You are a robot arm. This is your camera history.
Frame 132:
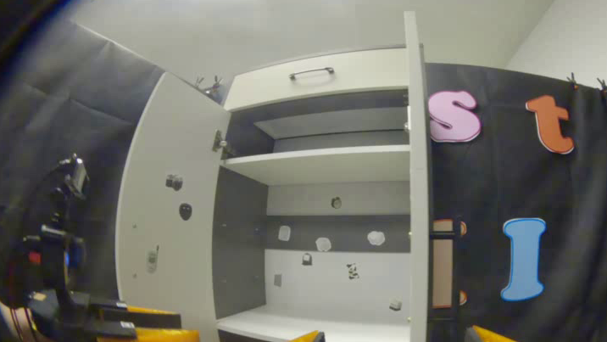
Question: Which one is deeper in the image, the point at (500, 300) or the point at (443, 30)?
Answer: point at (443, 30)

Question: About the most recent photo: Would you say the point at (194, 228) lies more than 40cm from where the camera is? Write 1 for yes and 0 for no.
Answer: 1

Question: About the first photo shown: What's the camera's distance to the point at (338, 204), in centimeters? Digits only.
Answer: 82.1

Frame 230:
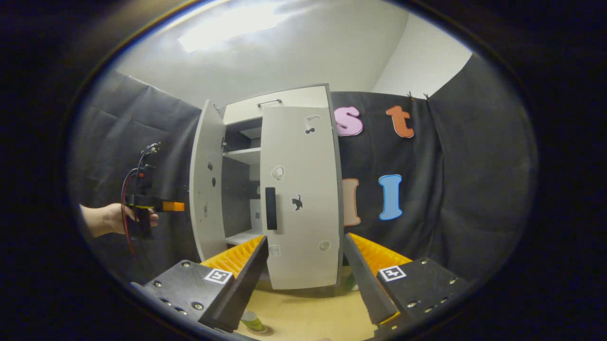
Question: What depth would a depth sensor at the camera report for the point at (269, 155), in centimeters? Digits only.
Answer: 51.3

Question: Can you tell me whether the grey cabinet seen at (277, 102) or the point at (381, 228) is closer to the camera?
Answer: grey cabinet seen at (277, 102)

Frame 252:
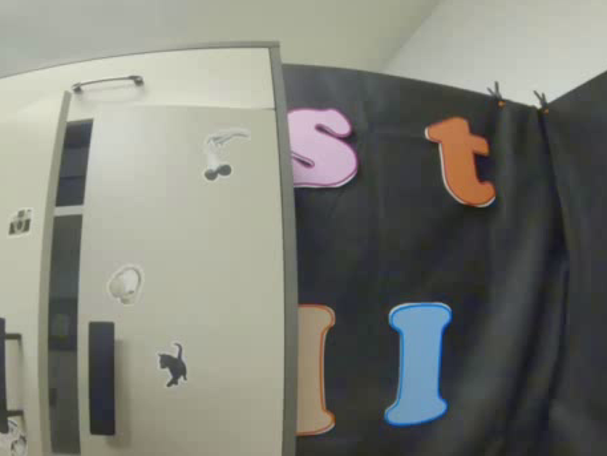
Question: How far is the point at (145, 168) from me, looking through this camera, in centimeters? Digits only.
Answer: 53.4

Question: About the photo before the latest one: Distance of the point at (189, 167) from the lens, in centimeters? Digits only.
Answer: 77.9

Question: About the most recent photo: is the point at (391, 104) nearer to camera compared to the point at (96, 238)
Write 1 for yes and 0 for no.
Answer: 0

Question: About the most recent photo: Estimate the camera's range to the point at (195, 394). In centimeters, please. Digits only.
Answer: 46.2

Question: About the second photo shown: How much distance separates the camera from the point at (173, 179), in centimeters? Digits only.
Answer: 72.3

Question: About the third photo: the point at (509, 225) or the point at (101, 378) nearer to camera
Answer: point at (101, 378)

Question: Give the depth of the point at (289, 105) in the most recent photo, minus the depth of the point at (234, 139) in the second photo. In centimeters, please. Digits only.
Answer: 32.4

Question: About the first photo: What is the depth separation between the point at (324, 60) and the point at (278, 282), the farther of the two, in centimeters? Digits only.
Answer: 14.2

